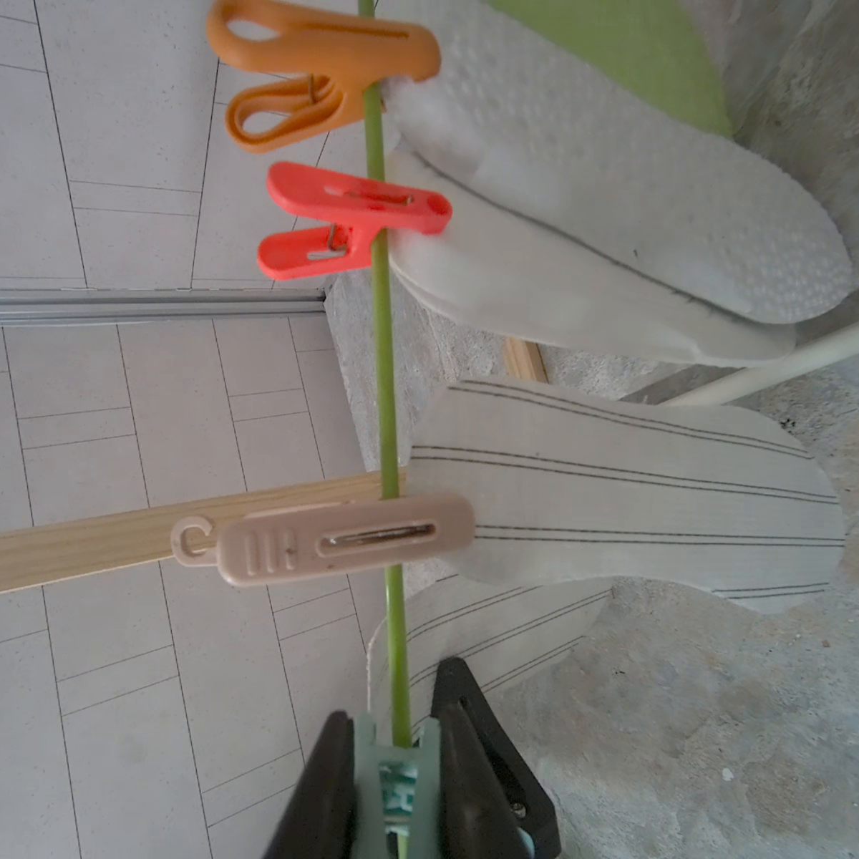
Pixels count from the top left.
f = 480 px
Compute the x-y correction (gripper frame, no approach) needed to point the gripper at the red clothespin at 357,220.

In the gripper's own frame, pointing the fingers straight at the red clothespin at 357,220 calls for a shift of 0.9 centimeters left and 8.3 centimeters up.

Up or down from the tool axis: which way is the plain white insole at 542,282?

Move the gripper up.

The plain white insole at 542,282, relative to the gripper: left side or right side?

Right, that's it.

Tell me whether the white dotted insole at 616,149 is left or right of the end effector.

right

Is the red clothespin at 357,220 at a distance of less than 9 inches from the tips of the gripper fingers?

yes

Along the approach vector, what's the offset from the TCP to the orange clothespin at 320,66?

About 7.8 centimeters.

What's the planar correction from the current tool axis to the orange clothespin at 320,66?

It's 1.8 centimeters left and 11.4 centimeters up in the gripper's frame.

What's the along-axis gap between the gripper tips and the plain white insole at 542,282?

8.4 centimeters along the approach axis.

